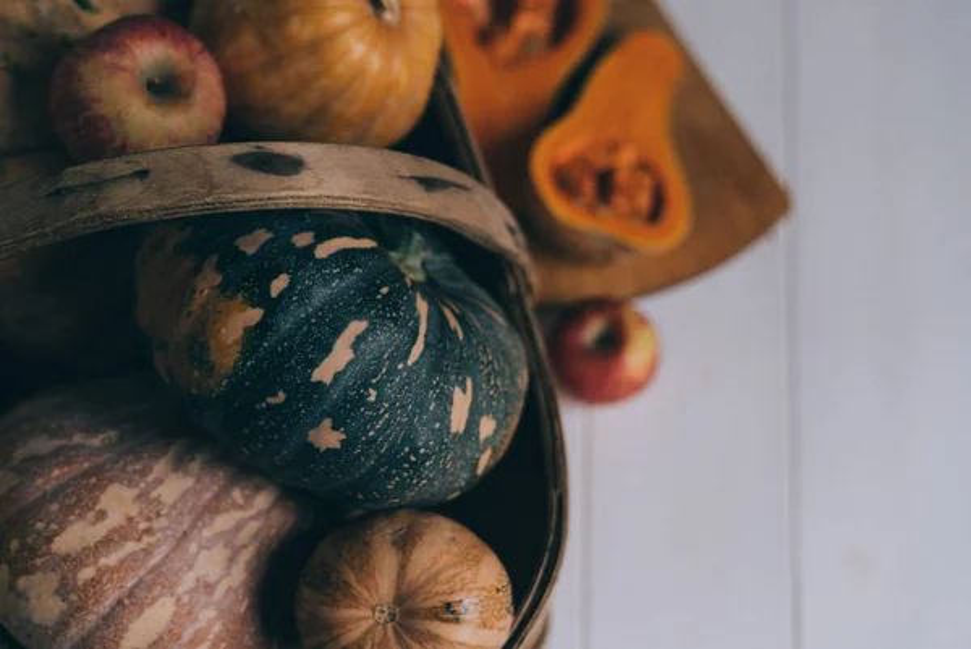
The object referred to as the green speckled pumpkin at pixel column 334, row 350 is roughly 0.183 m long.
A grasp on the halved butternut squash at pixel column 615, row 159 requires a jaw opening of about 0.094 m.
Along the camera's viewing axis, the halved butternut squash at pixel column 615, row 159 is 0.883 m out.
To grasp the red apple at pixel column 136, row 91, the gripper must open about 0.079 m.
